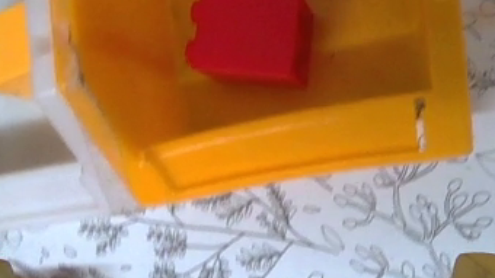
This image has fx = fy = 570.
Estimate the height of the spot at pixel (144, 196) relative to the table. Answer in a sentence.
Measured up from the table, the spot at pixel (144, 196) is at 3.9 cm.
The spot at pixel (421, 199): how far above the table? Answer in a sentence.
The spot at pixel (421, 199) is 0.0 cm above the table.
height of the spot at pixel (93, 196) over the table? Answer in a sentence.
Relative to the table, the height of the spot at pixel (93, 196) is 4.0 cm.
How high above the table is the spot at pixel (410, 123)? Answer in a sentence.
The spot at pixel (410, 123) is 4.1 cm above the table.
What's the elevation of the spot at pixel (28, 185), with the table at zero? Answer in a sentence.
Measured up from the table, the spot at pixel (28, 185) is at 4.2 cm.
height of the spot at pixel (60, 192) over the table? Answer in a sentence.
The spot at pixel (60, 192) is 3.9 cm above the table.
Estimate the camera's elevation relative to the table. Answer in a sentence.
The camera is 23.0 cm above the table.
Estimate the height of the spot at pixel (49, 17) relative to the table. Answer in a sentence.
Relative to the table, the height of the spot at pixel (49, 17) is 7.9 cm.
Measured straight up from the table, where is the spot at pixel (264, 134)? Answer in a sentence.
Relative to the table, the height of the spot at pixel (264, 134) is 4.5 cm.
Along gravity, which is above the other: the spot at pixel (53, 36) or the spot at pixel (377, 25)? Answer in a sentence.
Of the spot at pixel (53, 36) and the spot at pixel (377, 25), the spot at pixel (53, 36) is higher.
